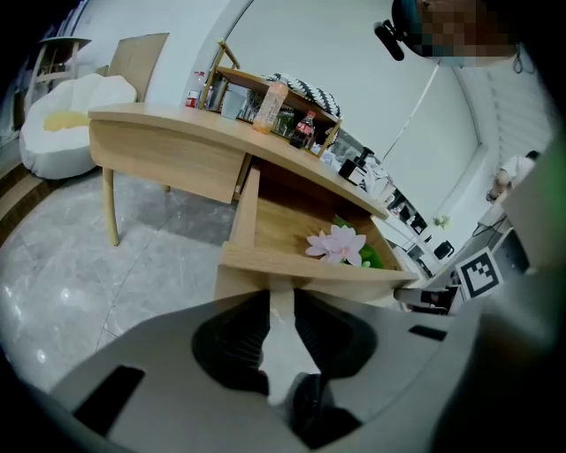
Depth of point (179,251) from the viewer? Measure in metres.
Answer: Approximately 0.433 m
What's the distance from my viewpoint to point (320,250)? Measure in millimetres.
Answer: Approximately 200 mm
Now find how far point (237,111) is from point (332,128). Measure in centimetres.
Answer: Approximately 50.4 cm
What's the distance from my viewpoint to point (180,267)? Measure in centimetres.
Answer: Approximately 39.7 cm
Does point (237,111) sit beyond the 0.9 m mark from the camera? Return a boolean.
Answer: False
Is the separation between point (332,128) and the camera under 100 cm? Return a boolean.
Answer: True
